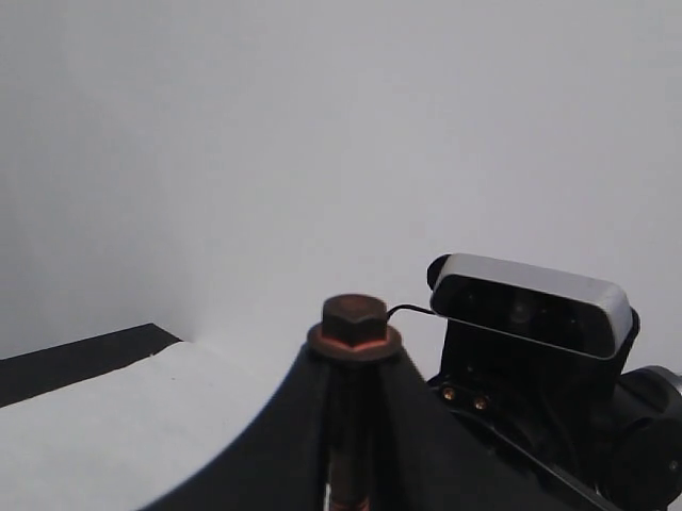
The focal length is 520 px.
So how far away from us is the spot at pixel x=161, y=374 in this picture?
694 mm
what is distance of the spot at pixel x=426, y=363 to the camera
724 mm
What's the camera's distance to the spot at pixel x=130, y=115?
826 mm
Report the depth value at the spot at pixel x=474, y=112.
657 mm
